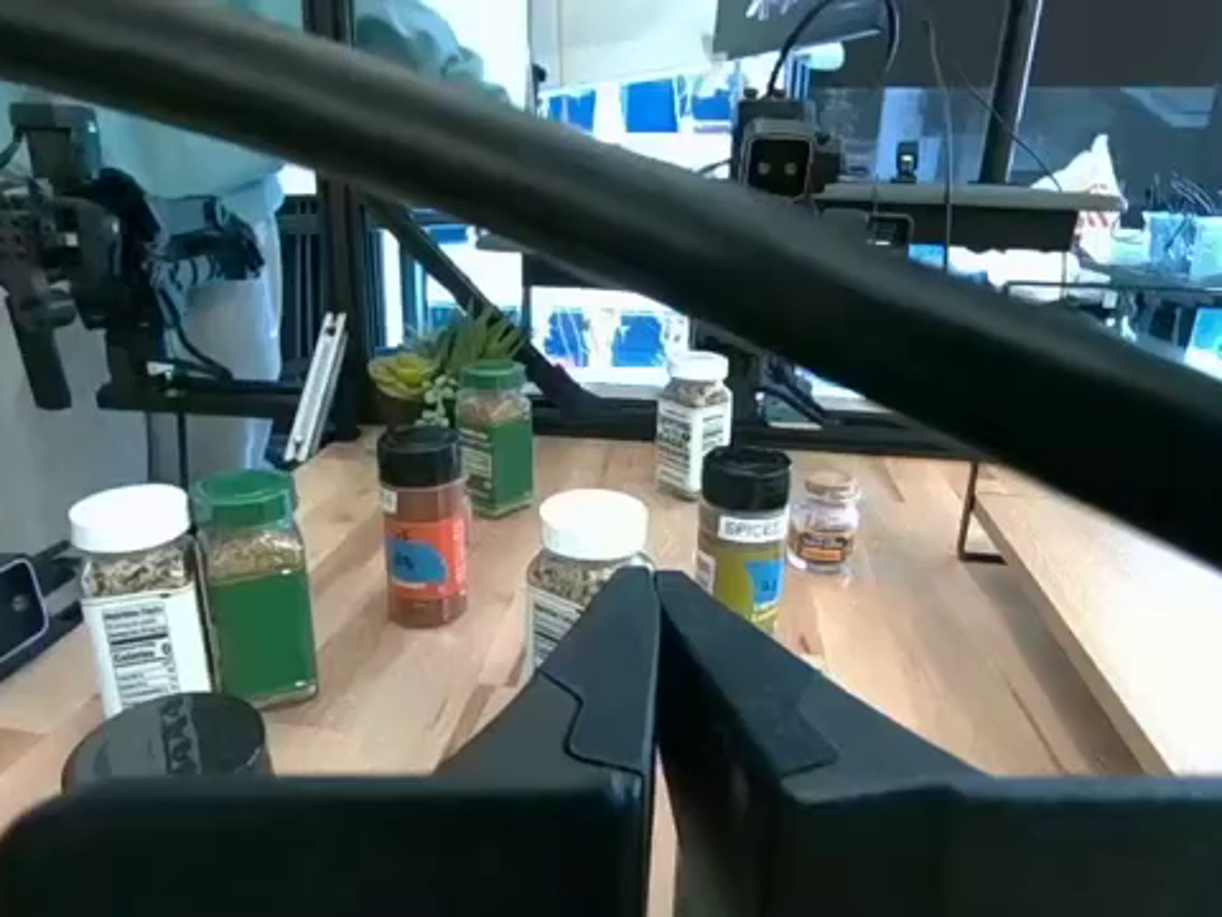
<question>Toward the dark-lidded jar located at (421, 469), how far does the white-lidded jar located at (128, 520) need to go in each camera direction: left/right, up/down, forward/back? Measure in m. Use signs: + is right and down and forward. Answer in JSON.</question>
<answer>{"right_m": 0.10, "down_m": -0.02, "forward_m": 0.10}</answer>
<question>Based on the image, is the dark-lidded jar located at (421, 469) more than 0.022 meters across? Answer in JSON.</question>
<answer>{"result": true}</answer>
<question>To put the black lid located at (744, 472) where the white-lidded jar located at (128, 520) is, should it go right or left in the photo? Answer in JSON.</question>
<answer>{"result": "left"}</answer>
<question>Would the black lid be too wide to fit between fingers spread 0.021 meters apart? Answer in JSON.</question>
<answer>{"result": true}</answer>
